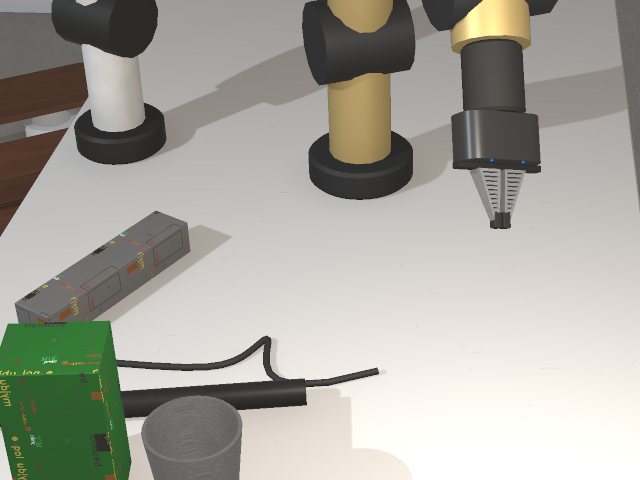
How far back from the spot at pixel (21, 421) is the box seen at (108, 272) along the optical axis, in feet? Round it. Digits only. 1
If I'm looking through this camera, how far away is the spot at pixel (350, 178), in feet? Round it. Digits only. 5
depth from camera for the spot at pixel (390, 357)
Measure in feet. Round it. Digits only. 4
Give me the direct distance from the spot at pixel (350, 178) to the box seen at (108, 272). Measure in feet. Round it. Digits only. 1
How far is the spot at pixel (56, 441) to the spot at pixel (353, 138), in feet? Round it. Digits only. 2
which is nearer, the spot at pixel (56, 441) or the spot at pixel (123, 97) spot at pixel (56, 441)
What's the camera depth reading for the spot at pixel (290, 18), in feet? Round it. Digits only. 7
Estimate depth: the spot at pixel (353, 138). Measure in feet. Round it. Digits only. 5
